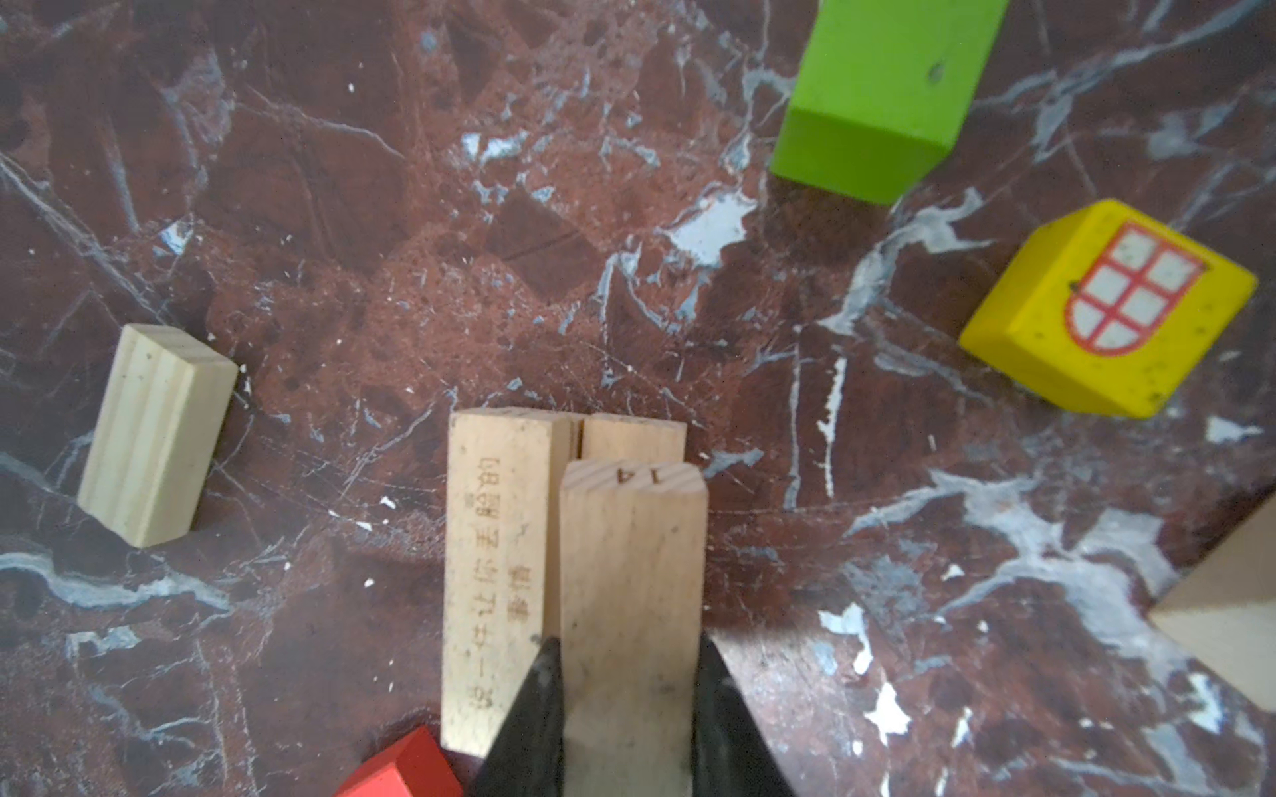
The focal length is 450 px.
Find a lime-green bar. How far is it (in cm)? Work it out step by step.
Location: (892, 62)
Edges: (803, 59), (967, 110)
Span in pixels = √((967 − 803)² + (110 − 59)²) = 172 px
Real span ≈ 3.0 cm
Distance = focal length × real span ÷ span in pixels = 450 × 3.0 ÷ 172 = 7.8 cm
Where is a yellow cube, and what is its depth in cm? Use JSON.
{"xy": [1110, 305], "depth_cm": 8.4}
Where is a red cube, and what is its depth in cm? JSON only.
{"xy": [409, 770], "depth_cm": 13.0}
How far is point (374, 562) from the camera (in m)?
0.142
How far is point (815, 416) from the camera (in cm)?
11.4
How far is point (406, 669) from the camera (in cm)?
14.2
